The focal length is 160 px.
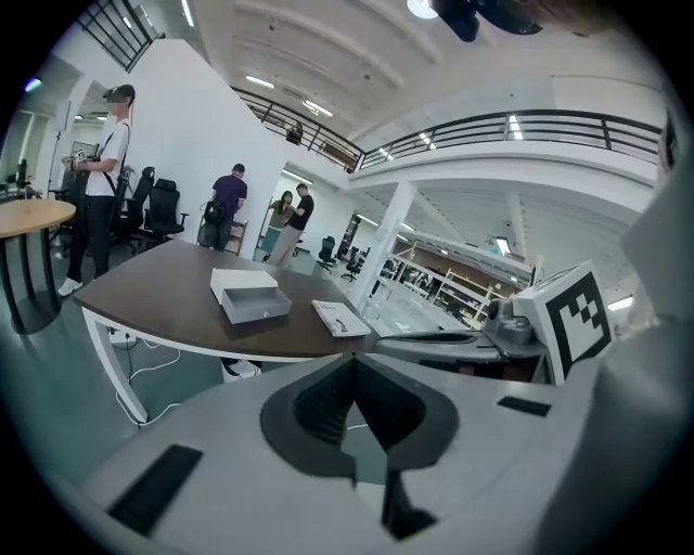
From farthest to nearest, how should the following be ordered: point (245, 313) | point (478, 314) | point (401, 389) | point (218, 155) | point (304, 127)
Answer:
1. point (478, 314)
2. point (304, 127)
3. point (218, 155)
4. point (245, 313)
5. point (401, 389)

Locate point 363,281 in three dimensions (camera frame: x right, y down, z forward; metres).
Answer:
(0.242, 0.089, 2.892)

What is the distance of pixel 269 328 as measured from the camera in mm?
532

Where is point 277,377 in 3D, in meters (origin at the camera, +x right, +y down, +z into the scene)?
(-0.037, 0.052, 0.071)

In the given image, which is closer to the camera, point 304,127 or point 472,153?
point 472,153

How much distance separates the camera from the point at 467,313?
177.57 inches

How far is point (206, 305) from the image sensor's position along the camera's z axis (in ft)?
1.541

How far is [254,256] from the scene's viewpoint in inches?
119.50

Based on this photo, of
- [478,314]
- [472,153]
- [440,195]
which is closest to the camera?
[472,153]

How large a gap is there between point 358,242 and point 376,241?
3164mm

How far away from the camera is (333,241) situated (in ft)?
17.366

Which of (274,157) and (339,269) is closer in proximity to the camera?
(274,157)

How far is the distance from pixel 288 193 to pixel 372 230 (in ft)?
11.920

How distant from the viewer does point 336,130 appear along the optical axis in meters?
3.692

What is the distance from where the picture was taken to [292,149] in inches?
130.54

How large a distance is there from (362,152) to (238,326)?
5299 millimetres

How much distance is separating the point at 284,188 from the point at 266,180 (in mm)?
2077

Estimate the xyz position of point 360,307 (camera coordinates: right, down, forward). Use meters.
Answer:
(0.191, 0.573, 2.973)

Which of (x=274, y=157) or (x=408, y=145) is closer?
(x=274, y=157)

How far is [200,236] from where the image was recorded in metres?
1.649

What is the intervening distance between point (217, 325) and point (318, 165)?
4.564 metres

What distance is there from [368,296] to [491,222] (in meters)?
2.939

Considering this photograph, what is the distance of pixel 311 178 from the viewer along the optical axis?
4.426 metres
